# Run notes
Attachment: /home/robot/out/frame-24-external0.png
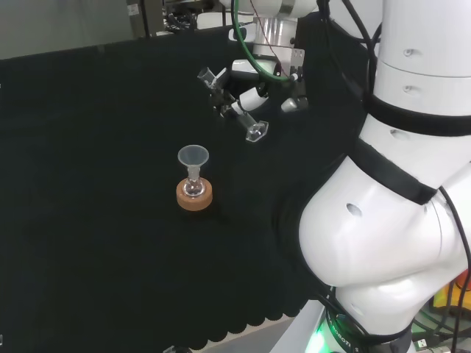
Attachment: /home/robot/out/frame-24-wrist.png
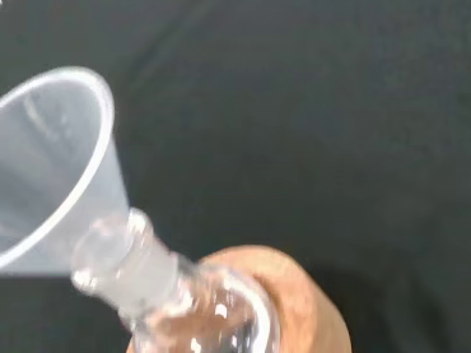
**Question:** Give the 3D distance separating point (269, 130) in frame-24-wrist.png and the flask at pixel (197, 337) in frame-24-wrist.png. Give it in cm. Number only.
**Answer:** 15.3

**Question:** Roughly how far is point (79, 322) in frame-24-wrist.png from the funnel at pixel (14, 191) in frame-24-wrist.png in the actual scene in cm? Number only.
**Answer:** 14.1

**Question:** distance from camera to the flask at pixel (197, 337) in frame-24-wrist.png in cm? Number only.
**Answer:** 25.3

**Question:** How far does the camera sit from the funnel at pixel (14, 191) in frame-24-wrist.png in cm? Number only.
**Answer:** 23.8

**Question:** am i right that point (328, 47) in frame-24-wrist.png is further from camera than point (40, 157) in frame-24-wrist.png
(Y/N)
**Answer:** Y

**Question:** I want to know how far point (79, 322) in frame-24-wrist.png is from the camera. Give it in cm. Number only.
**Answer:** 36.4

